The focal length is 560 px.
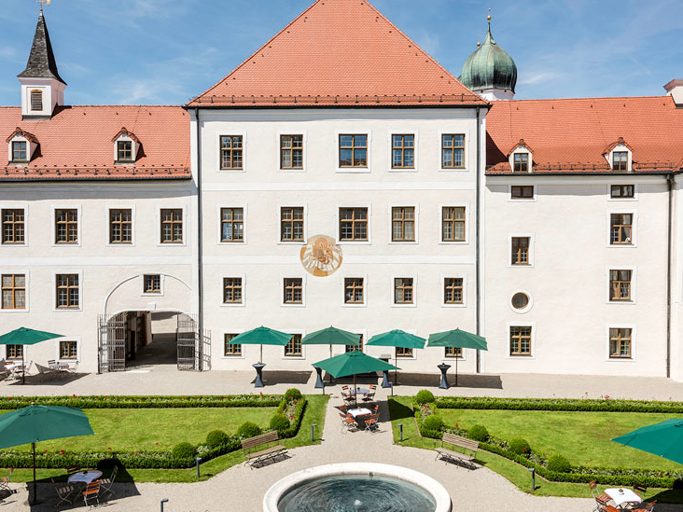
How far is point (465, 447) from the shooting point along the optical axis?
20.4 m

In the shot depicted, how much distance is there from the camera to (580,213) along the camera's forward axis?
31601 millimetres

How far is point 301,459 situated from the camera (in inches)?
794

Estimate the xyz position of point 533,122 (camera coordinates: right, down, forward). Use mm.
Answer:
(11676, -8164, 34750)

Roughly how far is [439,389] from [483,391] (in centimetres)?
214

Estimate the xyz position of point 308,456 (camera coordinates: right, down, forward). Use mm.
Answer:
(-1220, 7249, 20415)

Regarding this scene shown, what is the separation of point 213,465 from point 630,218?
25.5 m

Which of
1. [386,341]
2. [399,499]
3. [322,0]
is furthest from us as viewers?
[322,0]

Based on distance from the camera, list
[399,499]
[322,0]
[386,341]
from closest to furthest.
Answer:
[399,499], [386,341], [322,0]

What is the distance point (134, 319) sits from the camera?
37.4 metres

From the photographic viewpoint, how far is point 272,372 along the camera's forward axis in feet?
103

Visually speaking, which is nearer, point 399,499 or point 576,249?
point 399,499

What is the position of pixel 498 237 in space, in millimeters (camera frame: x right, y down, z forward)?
(8698, -1045, 31596)

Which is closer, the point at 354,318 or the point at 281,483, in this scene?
the point at 281,483

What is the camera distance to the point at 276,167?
31339 mm

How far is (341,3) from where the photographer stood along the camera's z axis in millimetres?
33065

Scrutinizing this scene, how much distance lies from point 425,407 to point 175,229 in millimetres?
17006

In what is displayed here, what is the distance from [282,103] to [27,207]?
15708 mm

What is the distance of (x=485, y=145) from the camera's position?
31.7 m

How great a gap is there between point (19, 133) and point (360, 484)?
27.8 meters

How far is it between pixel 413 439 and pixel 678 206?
66.2 feet

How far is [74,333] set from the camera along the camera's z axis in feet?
104

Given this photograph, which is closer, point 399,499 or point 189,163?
point 399,499
